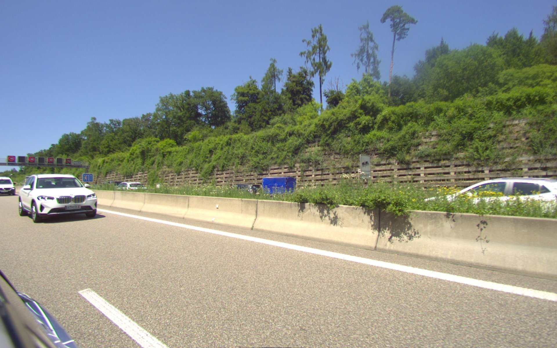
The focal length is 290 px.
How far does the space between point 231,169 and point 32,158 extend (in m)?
60.8

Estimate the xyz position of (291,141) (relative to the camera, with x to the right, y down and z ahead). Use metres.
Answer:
(2.31, -4.00, 37.41)

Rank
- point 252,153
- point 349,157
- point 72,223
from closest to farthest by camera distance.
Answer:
point 72,223
point 349,157
point 252,153

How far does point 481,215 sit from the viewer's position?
472cm

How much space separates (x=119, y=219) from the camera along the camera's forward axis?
1059 centimetres

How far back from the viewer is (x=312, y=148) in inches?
1411

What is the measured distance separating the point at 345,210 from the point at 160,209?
8.07m

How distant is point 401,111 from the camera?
2857 cm

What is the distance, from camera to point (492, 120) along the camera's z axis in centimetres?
2413

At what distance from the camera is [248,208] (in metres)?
8.35

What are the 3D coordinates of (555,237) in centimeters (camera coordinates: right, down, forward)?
(401, 90, 412)

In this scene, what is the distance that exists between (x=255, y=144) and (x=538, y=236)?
38484mm

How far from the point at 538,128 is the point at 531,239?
24629 mm

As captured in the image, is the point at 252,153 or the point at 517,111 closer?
the point at 517,111

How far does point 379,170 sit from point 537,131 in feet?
39.8

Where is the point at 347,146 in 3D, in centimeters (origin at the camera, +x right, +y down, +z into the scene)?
(810, -280, 3201)

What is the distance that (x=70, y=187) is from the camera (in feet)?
40.6

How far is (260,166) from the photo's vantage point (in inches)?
1575

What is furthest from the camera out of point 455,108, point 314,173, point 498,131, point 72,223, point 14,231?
point 314,173

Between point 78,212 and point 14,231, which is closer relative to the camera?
point 14,231

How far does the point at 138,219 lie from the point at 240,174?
32.4 m

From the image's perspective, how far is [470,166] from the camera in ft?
79.6
